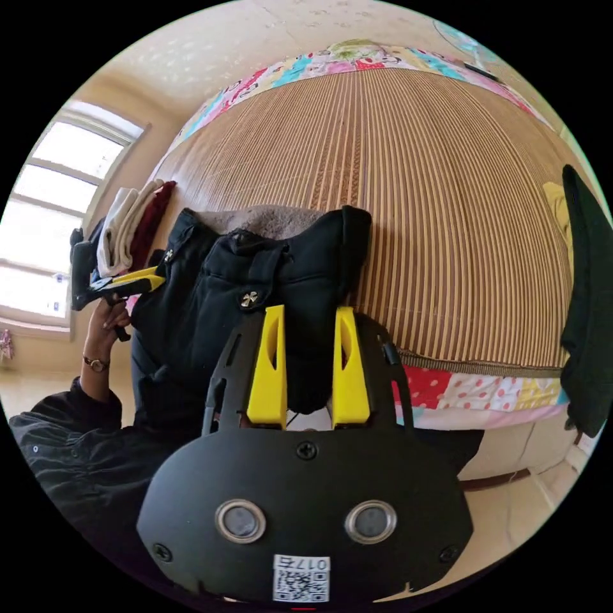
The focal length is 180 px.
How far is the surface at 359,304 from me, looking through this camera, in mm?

I'd say 157 mm.

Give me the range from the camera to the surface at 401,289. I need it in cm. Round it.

The depth is 14 cm.

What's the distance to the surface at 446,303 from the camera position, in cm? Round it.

It's 13 cm away.

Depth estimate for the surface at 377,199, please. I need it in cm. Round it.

16 cm from the camera.

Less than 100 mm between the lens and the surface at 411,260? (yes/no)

no

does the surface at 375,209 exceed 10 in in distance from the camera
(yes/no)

no

